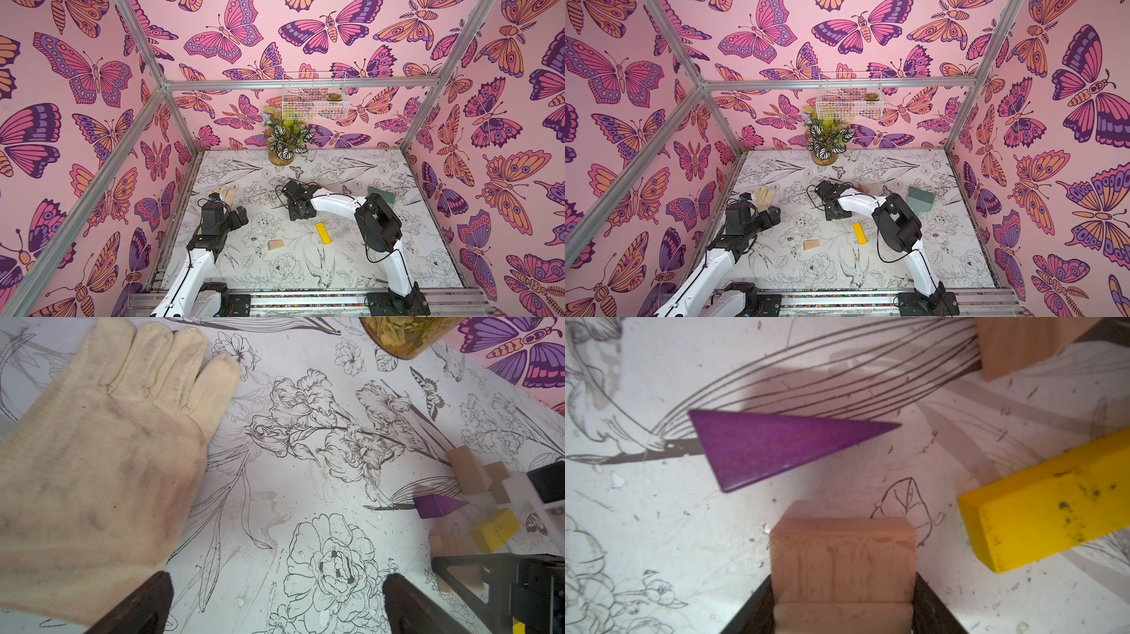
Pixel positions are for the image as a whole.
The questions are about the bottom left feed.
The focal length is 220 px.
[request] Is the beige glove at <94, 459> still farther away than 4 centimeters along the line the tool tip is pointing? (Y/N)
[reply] Y.
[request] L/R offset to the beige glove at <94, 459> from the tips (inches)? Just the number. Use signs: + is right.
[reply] -5.7
